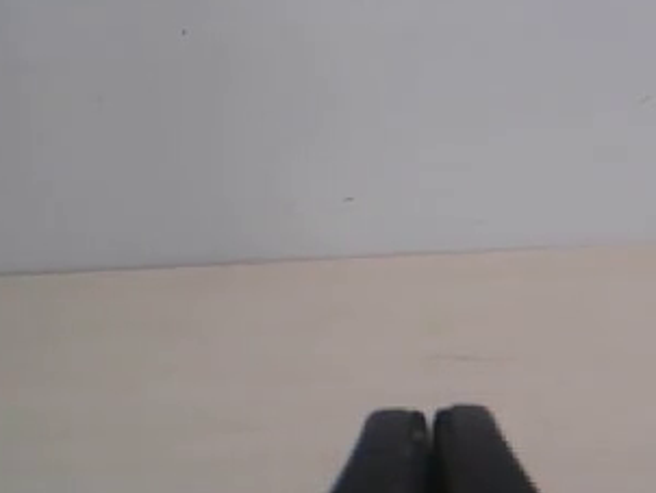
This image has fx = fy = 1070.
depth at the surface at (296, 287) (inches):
26.1
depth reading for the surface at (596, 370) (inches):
20.9
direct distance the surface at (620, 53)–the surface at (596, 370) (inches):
8.2
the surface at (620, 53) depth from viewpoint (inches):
24.8
